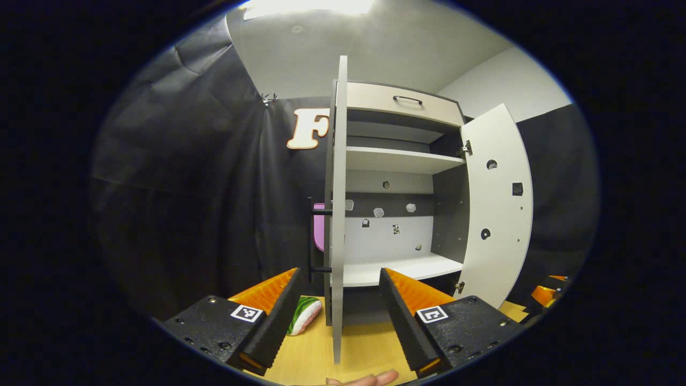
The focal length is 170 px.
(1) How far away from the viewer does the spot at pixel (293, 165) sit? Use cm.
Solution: Depth: 38.3 cm.
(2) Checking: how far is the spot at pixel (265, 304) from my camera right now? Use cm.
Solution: 7.6 cm, roughly.
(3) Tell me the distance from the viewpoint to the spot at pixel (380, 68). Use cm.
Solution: Estimated at 59.7 cm.
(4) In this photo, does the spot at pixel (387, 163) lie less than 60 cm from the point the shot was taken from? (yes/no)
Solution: Yes
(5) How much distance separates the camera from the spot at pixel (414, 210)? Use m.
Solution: Around 0.323 m.
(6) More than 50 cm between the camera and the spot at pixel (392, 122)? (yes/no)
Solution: No
